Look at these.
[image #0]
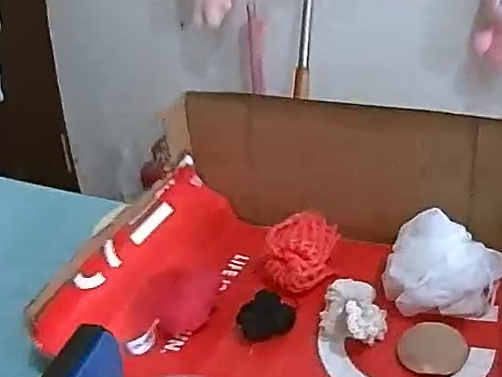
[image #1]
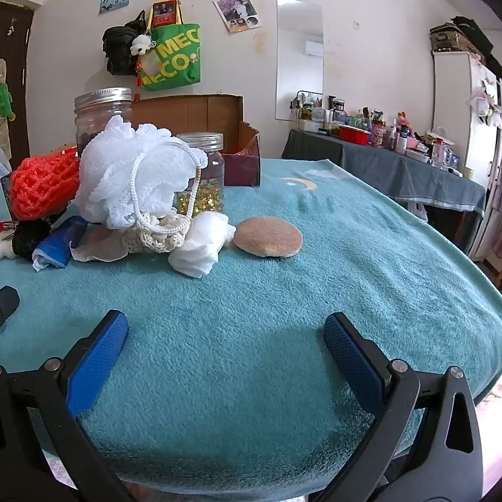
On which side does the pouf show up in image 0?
right
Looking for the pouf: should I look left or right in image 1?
left
